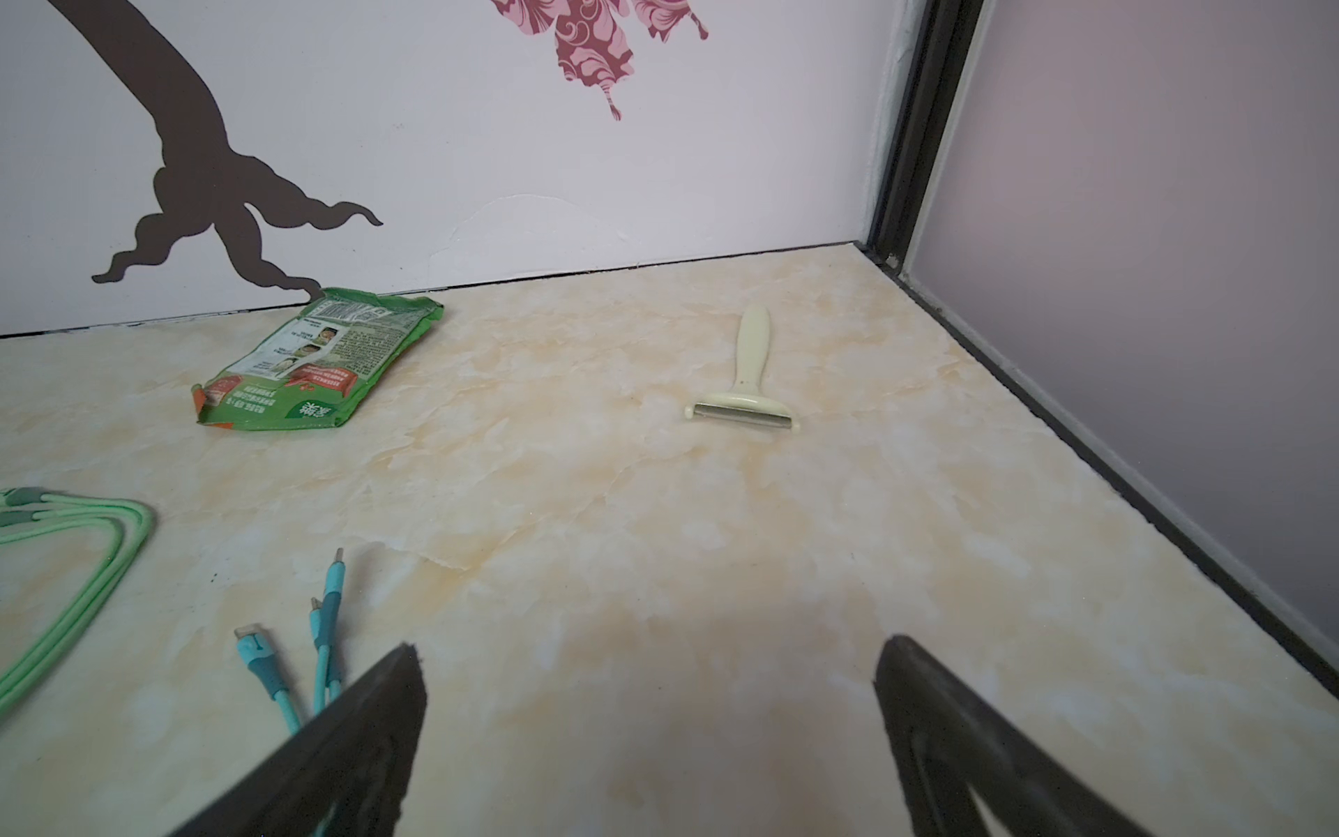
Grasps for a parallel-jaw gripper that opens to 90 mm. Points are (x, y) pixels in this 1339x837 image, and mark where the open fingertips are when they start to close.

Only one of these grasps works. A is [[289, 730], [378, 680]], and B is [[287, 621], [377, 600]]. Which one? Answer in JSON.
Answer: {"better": "B", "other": "slips"}

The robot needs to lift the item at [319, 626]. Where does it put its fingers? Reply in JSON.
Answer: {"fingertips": [[295, 622], [368, 603]]}

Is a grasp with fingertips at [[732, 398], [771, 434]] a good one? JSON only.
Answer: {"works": false, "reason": "finger_hits_object"}

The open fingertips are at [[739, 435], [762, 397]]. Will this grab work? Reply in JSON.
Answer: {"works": true}

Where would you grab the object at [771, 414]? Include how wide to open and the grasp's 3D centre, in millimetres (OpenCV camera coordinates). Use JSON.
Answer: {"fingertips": [[730, 378], [760, 460]], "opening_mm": 67, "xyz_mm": [55, 10, 274]}

